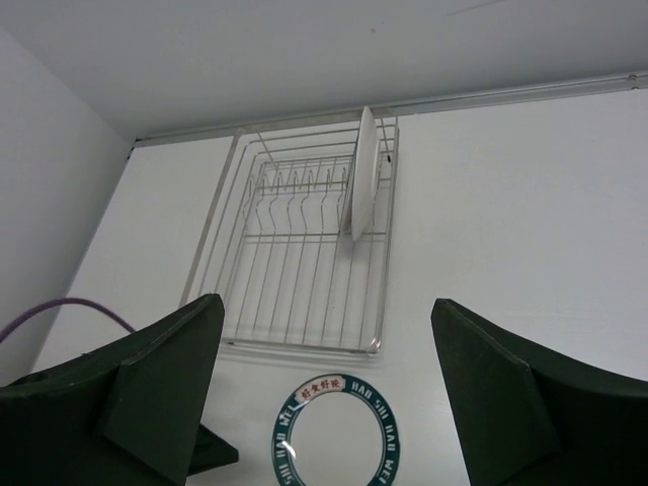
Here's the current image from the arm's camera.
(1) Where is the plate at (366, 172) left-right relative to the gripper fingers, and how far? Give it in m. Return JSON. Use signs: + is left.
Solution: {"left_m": -0.056}
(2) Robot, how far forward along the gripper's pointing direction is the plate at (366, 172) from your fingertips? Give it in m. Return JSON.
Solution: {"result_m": 0.373}
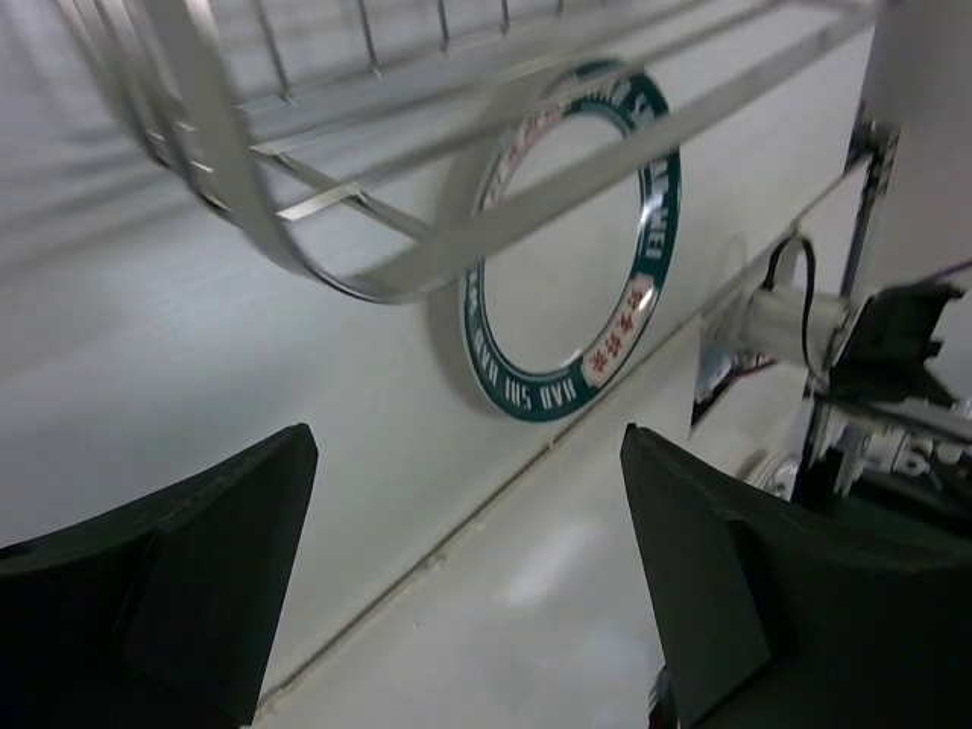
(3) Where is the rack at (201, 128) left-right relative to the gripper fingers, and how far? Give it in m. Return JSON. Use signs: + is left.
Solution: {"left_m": 0.028}
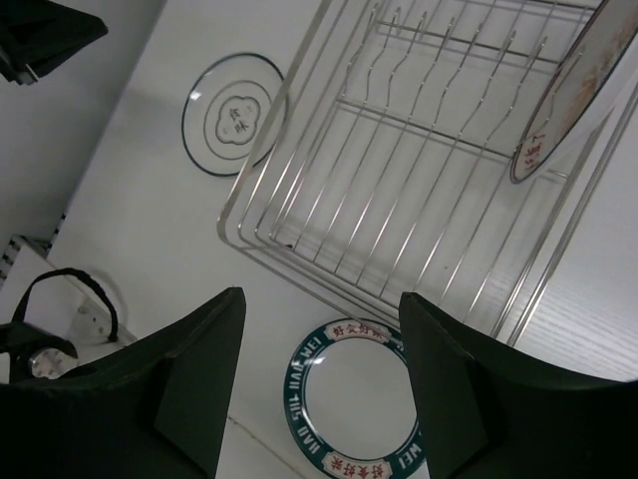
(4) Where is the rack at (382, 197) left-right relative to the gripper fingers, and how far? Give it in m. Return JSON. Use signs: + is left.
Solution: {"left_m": -0.073}
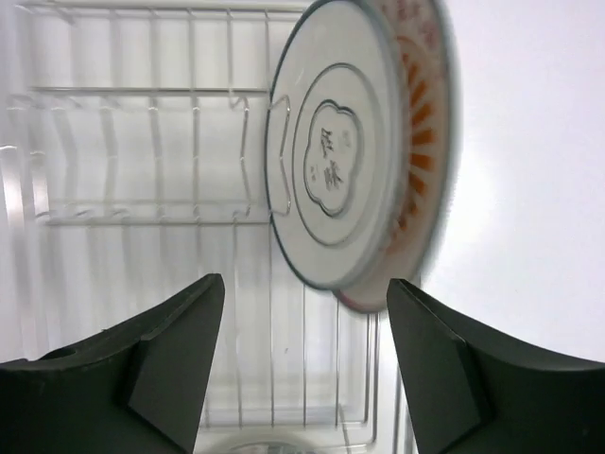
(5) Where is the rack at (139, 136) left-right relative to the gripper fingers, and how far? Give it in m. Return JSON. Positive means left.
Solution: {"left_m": 0.152}
